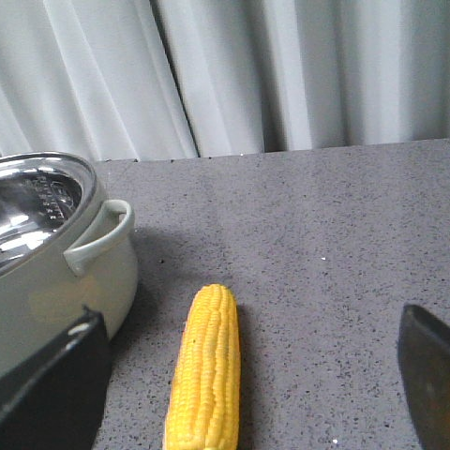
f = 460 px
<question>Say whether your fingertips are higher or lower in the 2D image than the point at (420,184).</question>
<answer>lower</answer>
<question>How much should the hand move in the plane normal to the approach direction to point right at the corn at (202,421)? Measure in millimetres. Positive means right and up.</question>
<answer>[-29, -153]</answer>
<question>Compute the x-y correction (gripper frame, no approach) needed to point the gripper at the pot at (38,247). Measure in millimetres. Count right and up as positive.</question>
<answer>[-150, -68]</answer>
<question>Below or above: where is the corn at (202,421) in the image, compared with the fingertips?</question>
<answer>below</answer>
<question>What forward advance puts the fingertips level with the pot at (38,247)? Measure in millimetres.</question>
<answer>207</answer>
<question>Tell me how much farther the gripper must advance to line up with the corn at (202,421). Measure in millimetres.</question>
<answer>129</answer>
